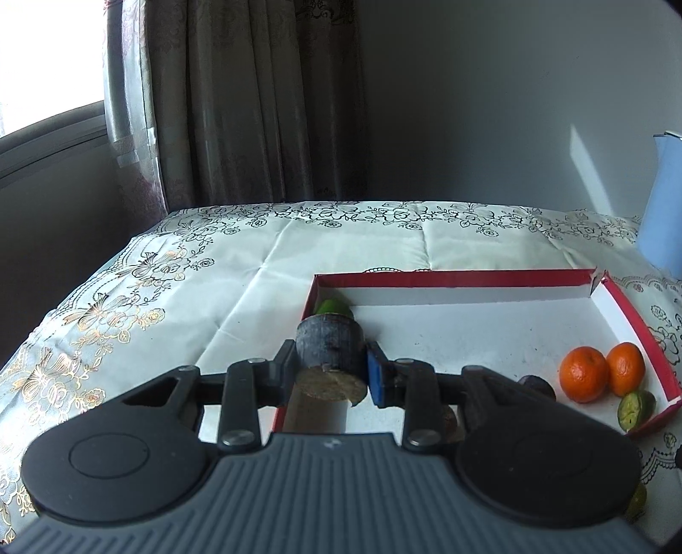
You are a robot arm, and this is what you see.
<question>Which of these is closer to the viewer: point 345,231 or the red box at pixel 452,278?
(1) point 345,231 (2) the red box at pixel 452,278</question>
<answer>2</answer>
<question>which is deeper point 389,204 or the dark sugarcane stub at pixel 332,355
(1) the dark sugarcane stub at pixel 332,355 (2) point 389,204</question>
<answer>2</answer>
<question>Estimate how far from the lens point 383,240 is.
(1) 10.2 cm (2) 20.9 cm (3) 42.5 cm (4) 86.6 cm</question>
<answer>3</answer>
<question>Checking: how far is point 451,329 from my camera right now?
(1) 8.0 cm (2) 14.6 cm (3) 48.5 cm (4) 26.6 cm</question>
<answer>4</answer>
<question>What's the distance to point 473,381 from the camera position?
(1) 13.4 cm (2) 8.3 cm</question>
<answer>2</answer>
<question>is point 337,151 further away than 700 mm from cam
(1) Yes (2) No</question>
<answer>1</answer>
